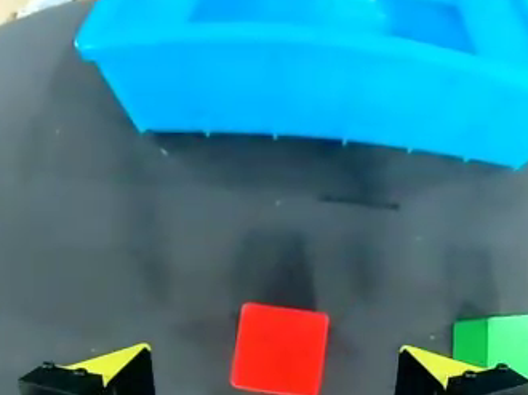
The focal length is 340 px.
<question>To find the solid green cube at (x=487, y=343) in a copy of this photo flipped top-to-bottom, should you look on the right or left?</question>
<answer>Right.</answer>
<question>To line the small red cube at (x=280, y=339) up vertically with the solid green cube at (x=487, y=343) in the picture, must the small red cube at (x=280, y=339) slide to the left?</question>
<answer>No.</answer>
